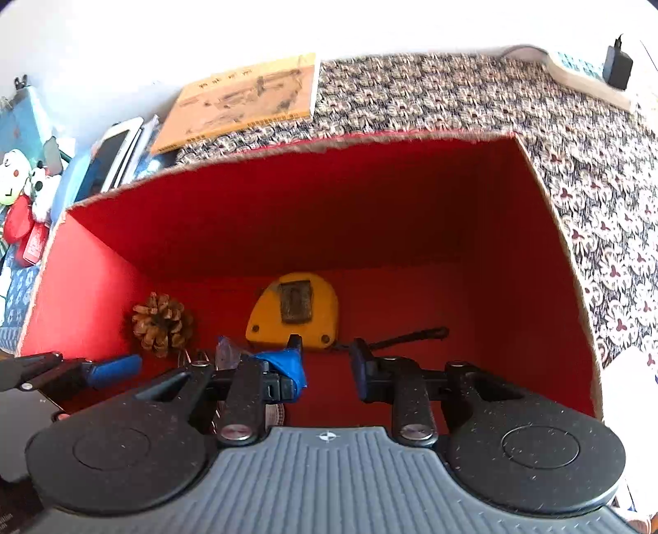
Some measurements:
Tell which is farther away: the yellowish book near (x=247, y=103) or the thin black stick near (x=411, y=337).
The yellowish book.
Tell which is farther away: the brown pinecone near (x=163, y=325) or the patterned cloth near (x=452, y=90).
The patterned cloth.
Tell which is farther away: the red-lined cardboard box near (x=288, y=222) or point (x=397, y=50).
Point (x=397, y=50).
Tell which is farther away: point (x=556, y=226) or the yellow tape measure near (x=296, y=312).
The yellow tape measure near (x=296, y=312).
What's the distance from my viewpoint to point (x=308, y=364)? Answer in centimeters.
Roughly 20.2 centimeters.
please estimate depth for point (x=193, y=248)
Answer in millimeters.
Roughly 204 millimeters.
